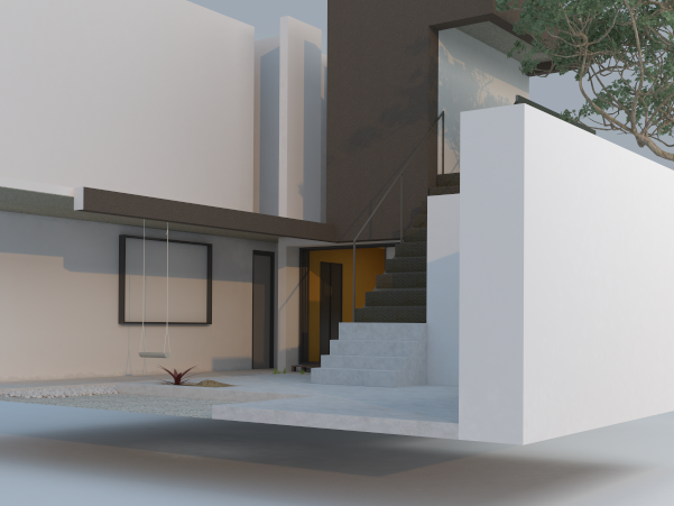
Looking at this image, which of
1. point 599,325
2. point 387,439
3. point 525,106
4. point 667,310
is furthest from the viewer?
point 387,439

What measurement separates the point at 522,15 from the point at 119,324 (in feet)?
22.4

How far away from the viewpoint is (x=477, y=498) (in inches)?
329

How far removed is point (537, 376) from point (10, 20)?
880 cm

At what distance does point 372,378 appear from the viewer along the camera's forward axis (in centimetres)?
1135

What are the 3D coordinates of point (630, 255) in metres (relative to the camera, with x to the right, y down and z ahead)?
(2.56, 0.03, 8.92)

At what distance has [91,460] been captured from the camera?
33.5 ft

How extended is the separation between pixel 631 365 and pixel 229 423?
7.00m

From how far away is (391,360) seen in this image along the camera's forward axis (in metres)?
11.5

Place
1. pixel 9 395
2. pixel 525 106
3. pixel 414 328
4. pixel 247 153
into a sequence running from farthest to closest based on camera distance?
1. pixel 247 153
2. pixel 414 328
3. pixel 9 395
4. pixel 525 106

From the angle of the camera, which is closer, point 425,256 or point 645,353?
point 645,353

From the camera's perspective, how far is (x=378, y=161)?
587 inches

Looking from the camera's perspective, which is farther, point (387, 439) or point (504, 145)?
point (387, 439)

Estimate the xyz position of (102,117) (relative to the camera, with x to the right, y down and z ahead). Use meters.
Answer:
(-3.32, -1.92, 13.95)

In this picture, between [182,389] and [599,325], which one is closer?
[599,325]

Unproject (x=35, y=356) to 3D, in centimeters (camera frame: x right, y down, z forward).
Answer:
(-397, 135, 1273)

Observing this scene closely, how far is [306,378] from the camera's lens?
1284 cm

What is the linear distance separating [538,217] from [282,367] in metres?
9.36

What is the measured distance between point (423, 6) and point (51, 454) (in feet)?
27.2

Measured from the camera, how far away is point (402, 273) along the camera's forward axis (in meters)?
13.2

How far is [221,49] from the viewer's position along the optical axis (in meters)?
16.2

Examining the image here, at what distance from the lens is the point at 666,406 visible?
9.74 metres

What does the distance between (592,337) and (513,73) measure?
9744 millimetres
